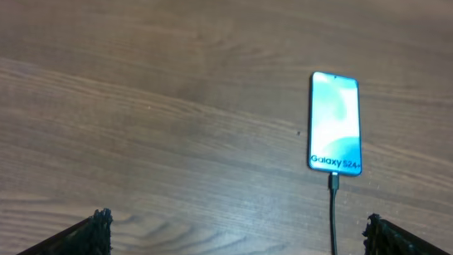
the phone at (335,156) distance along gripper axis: 25 centimetres
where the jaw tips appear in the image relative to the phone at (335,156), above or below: Below
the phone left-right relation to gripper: Right
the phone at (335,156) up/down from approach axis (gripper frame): Down: 12 centimetres
